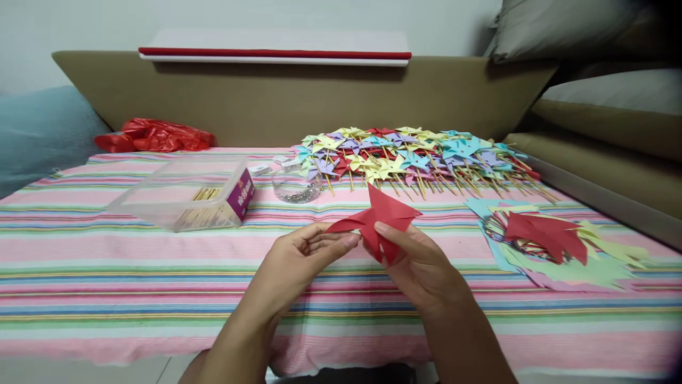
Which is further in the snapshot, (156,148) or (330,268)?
(156,148)

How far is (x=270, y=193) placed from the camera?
0.438 m

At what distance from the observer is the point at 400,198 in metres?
0.435

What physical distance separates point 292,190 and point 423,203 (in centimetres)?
33.6

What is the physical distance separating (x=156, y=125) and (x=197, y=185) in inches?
17.75

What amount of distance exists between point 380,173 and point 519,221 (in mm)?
302

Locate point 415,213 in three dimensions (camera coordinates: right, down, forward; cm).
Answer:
(10.3, 3.5, 21.6)

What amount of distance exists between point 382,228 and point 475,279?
228mm

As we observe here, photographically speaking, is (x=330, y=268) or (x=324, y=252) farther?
(x=330, y=268)

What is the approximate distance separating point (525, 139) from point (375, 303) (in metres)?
0.752

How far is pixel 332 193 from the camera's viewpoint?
0.450 metres

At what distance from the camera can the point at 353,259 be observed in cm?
29.5

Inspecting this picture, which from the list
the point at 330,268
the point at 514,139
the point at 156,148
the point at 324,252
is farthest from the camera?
the point at 156,148

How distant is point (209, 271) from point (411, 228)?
0.325m

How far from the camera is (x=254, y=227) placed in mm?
343

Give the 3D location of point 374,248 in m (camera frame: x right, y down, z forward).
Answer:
(0.043, 0.080, 0.186)

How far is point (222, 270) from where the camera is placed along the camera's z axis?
273 mm

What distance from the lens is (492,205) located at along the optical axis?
1.346 ft

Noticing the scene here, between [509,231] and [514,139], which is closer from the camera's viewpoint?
[509,231]

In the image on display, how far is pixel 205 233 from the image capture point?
337 mm

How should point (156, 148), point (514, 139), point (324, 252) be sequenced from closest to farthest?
1. point (324, 252)
2. point (514, 139)
3. point (156, 148)

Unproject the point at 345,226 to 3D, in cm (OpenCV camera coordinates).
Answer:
(1.2, 4.8, 18.6)

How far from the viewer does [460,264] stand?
0.962ft
